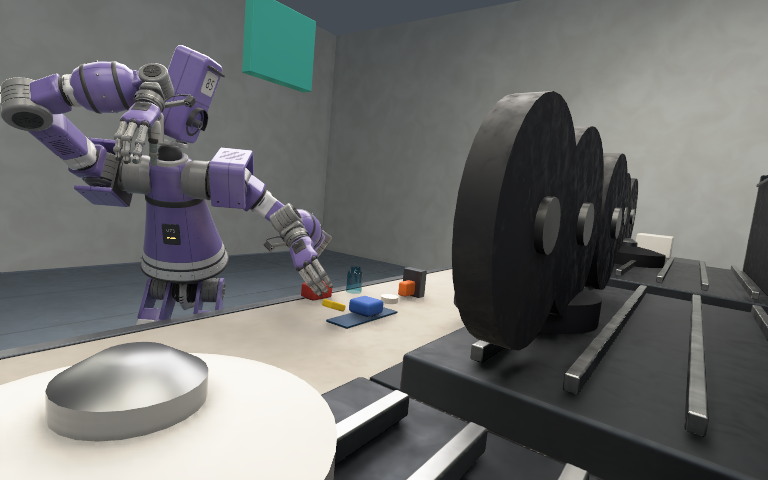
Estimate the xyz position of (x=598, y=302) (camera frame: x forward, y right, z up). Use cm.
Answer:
(103.8, 52.9, -15.4)

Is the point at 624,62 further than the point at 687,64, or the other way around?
the point at 624,62

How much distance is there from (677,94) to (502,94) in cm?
209.1

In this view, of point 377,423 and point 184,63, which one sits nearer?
point 377,423

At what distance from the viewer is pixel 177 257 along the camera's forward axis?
139.1 centimetres

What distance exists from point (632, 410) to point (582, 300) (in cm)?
41.5

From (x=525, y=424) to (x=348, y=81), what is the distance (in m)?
7.79

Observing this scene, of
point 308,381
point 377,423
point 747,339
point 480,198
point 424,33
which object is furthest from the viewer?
point 424,33

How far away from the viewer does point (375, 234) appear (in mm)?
7468

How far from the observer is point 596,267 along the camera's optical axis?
123.2 centimetres

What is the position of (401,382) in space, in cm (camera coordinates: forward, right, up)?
(78.3, 3.3, -26.5)

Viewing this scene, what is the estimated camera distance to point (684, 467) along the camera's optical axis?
528 mm

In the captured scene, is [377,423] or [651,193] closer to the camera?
[377,423]

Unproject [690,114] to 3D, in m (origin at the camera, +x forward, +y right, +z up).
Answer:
(4.741, 3.449, 1.412)

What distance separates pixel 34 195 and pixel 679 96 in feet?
23.89

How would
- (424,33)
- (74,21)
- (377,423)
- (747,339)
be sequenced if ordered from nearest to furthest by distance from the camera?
(377,423) → (747,339) → (74,21) → (424,33)

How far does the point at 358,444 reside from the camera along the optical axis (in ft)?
1.53

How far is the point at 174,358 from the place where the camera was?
0.37 metres

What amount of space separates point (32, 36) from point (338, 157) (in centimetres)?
454.3

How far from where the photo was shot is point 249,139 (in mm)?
6664

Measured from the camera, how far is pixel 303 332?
3.506 feet

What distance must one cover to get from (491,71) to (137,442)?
656.8cm

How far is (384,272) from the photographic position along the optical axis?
6425mm
